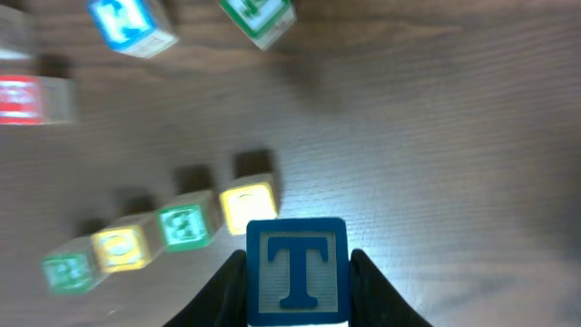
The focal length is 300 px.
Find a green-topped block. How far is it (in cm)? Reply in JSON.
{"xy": [191, 219], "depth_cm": 18.9}
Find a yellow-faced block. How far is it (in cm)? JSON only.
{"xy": [249, 198], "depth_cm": 18.6}
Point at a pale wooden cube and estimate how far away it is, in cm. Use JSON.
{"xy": [128, 244], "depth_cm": 19.6}
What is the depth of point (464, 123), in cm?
19.3
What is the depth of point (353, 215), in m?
0.213
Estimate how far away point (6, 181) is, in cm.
22.9
